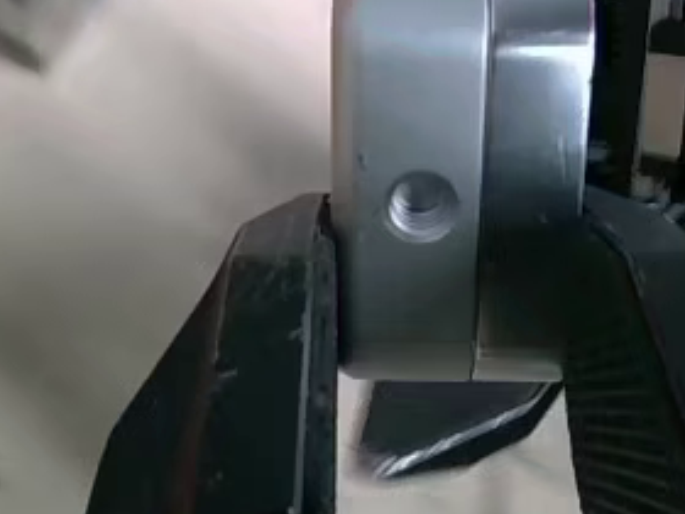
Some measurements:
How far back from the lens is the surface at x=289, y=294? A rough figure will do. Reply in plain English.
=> Its depth is about 77 millimetres.
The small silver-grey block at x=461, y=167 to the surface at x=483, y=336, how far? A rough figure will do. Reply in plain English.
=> roughly 17 millimetres
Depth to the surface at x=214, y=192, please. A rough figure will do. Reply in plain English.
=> Looks like 267 millimetres.
